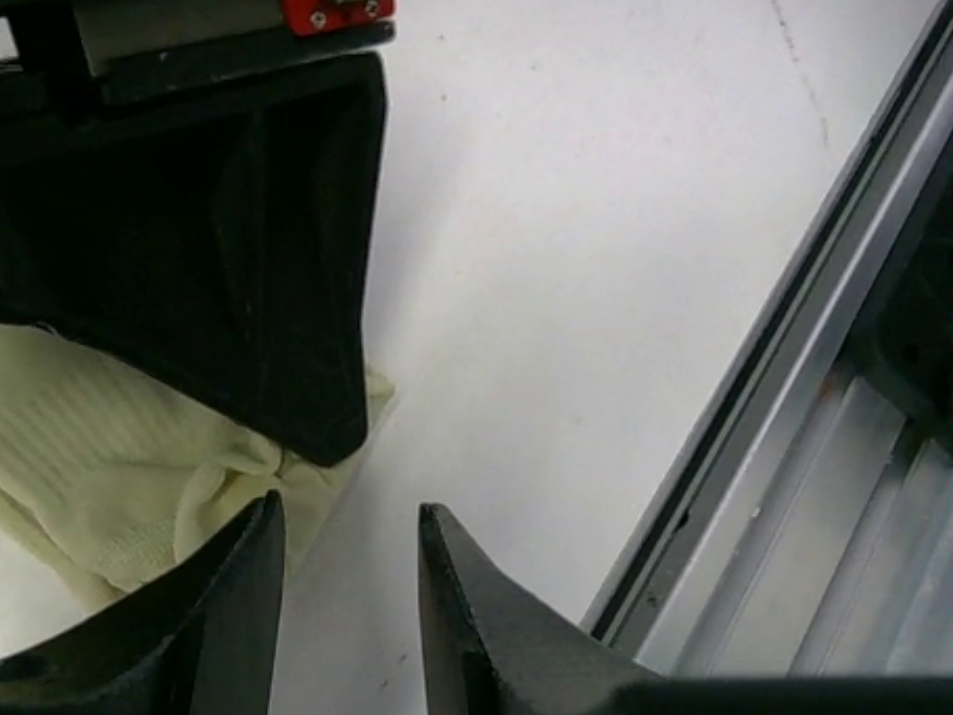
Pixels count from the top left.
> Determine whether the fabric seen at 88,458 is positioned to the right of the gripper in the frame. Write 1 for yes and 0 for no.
0
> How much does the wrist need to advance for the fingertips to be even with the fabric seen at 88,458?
17 mm
